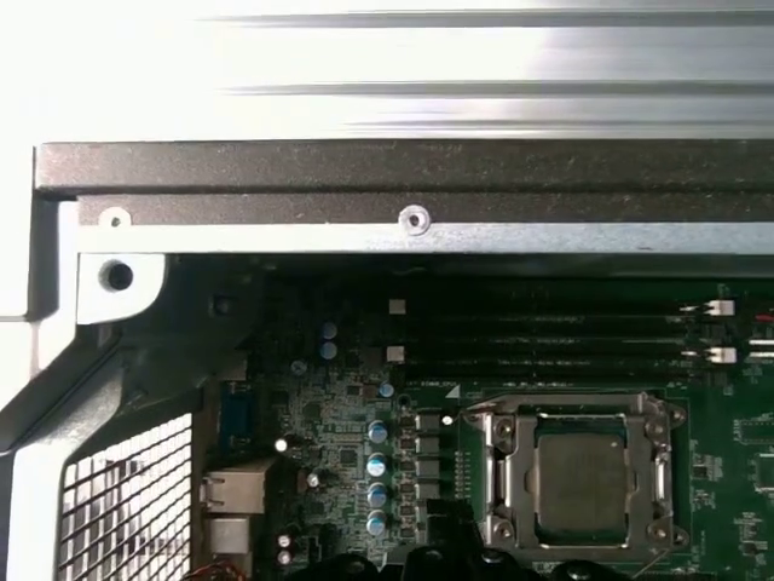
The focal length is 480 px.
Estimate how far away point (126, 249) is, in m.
0.079
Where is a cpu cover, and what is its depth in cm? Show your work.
Pixel: (579, 408)
Opposite edges: (460, 477), (671, 477)
Size in pixels = 671 - 460 = 211 px
True size: about 9.5 cm
Distance = focal length * true size / size in pixels = 480 * 9.5 / 211 = 21.6 cm
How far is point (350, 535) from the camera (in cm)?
21.9
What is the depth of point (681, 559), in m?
0.216
